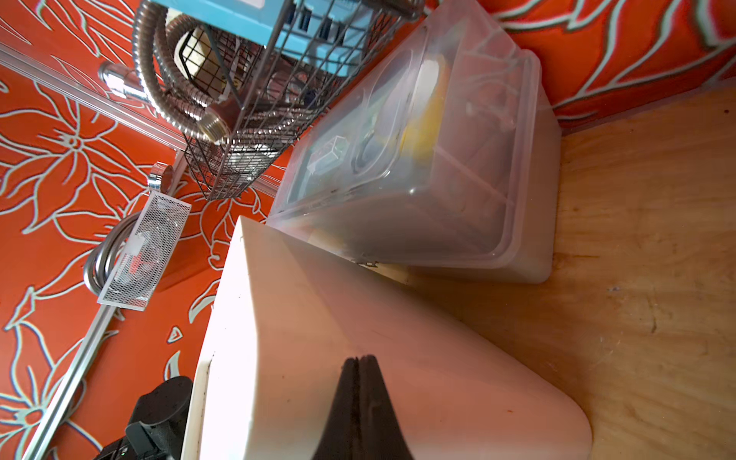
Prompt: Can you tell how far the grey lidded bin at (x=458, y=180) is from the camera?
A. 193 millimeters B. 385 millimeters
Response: A

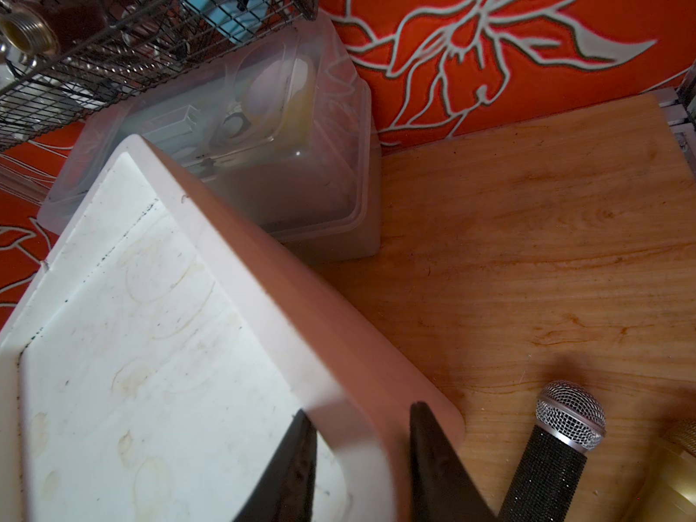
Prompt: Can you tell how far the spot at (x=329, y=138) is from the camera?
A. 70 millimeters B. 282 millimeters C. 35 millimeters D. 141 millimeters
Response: B

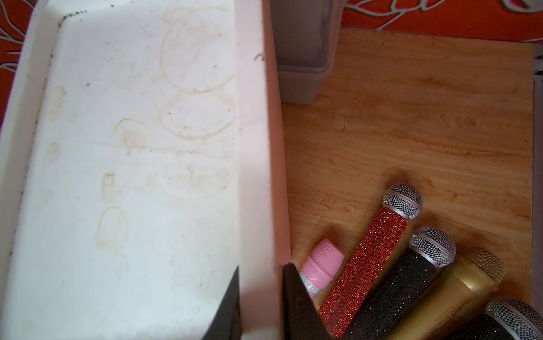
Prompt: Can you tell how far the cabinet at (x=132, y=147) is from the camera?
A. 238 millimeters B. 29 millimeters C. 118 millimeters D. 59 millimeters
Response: C

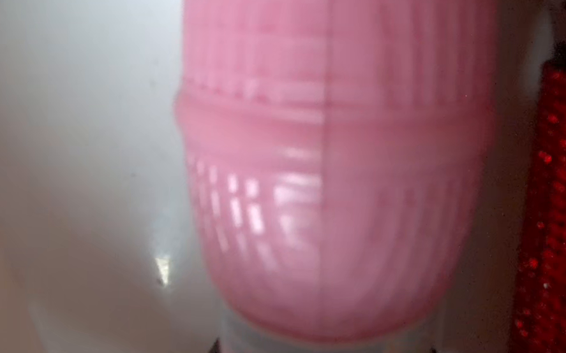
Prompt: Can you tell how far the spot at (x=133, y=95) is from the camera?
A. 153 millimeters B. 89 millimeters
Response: B

